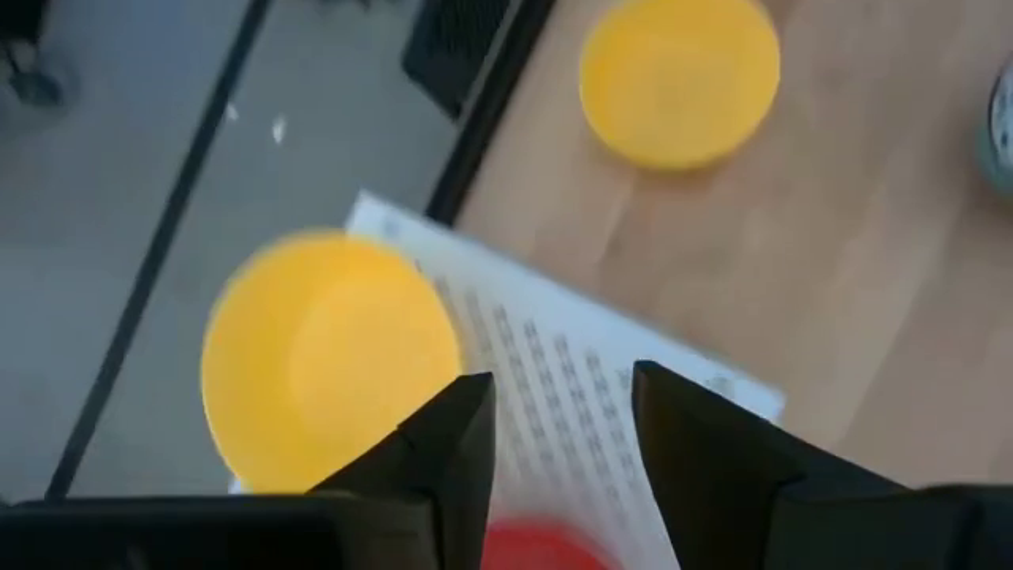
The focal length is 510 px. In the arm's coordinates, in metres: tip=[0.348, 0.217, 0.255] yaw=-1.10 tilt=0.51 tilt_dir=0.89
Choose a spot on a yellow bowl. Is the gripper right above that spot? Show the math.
Yellow bowl: at (681, 62)
Going straight down, the gripper lands at: (596, 362)
Error right in the picture ≈ 0.056 m
Error up in the picture ≈ 0.204 m
Picture right, in the arm's axes = (cos(yaw), sin(yaw)) = (cos(-1.10), sin(-1.10)) = (0.454, -0.891)
Picture up, in the arm's axes = (-sin(yaw), cos(yaw)) = (0.891, 0.454)
Move = error right * picture right + error up * picture up = 0.056 * (0.454, -0.891) + 0.204 * (0.891, 0.454) = (0.207, 0.043) m
Target = tip + move = (0.348, 0.217) + (0.207, 0.043) = (0.555, 0.260) m
Distance to move = sqrt(0.207^2 + 0.043^2) = 0.211 m
Lined up (within 0.02 m)? 0.211 >= 0.02, so no
